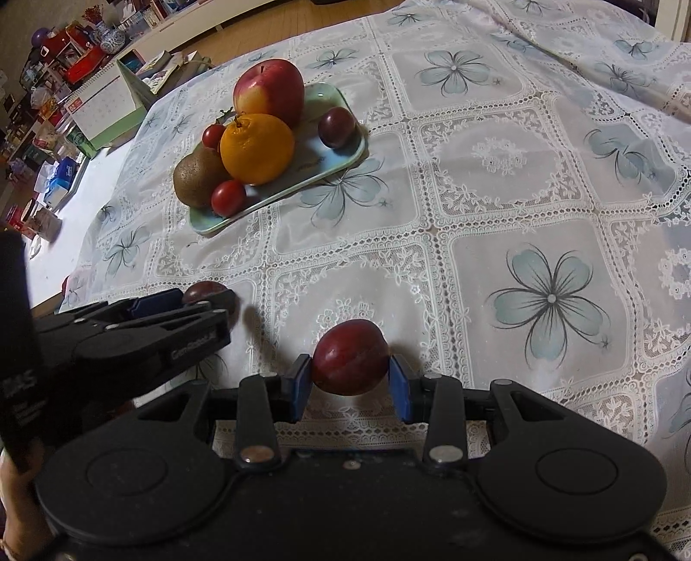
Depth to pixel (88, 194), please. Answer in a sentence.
Pixel (88, 194) has a depth from the camera of 25.9 inches.
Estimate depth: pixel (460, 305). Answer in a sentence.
The z-distance from the camera to pixel (460, 305) is 7.5 inches.
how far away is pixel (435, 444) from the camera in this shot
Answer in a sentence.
The scene depth at pixel (435, 444) is 2.4 inches.
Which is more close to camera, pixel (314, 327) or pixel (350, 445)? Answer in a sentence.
In the depth comparison of pixel (314, 327) and pixel (350, 445), the closer one is pixel (350, 445).
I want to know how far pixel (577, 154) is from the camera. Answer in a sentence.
The z-distance from the camera to pixel (577, 154) is 8.1 inches.
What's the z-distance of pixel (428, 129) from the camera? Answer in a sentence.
Seen from the camera, pixel (428, 129) lies at a depth of 10.0 inches.
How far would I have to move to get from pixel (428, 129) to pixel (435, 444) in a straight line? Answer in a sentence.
The estimated distance from pixel (435, 444) to pixel (428, 129) is 10.4 inches.
